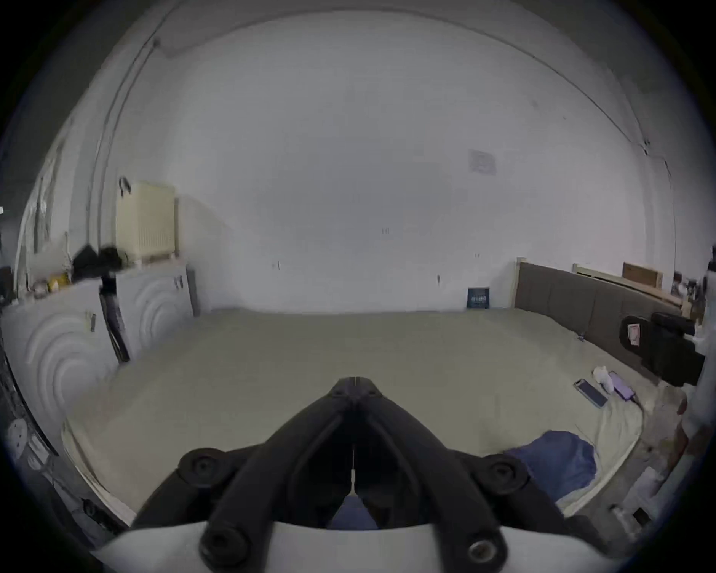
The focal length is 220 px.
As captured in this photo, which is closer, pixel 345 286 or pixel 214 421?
pixel 214 421

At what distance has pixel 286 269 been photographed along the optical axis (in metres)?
1.214

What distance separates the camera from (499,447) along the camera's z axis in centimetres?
31.1

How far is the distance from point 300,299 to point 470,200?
3.992 ft

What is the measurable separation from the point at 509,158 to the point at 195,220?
2.195 m

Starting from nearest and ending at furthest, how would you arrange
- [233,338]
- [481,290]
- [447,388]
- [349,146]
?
[447,388]
[233,338]
[349,146]
[481,290]

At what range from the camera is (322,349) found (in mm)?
768

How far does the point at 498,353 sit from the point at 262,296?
1263mm

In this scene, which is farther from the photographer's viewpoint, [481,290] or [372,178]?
[481,290]

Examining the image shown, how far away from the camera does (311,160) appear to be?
1.093m

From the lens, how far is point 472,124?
106.1 cm

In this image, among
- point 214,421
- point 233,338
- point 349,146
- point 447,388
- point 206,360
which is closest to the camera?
point 214,421

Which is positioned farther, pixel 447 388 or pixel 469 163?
pixel 469 163

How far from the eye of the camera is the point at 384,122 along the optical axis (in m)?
1.057

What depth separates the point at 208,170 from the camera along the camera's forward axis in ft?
3.468

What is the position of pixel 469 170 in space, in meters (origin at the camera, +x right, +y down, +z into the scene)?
(0.708, -0.741, 1.132)

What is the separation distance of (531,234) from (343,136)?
4.746ft

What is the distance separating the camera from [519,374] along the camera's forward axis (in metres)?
0.541

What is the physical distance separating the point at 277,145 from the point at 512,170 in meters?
1.572

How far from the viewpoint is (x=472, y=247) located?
1234 mm

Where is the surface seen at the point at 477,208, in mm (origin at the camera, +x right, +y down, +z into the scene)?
(757, -497, 1184)

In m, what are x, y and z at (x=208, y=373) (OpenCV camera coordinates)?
(-0.474, 0.274, 0.540)

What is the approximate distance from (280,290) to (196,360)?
0.692 m
